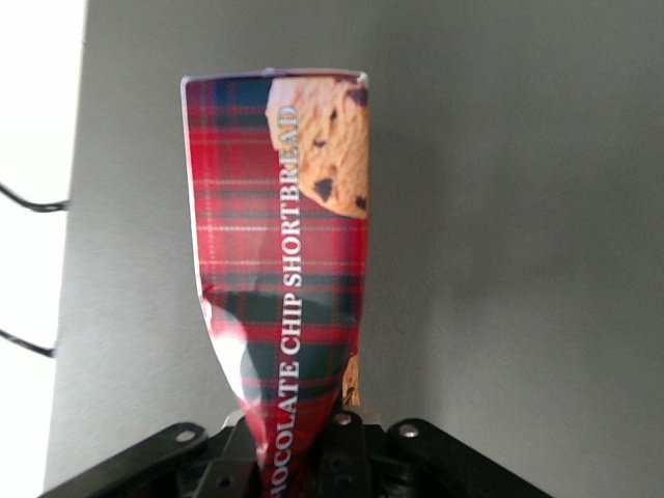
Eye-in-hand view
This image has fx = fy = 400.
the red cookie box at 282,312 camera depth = 8.7 centimetres.
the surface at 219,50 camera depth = 21.4 centimetres.
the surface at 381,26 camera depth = 19.0 centimetres.
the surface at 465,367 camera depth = 19.3 centimetres.
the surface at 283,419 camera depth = 8.9 centimetres.
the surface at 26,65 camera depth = 24.9 centimetres.
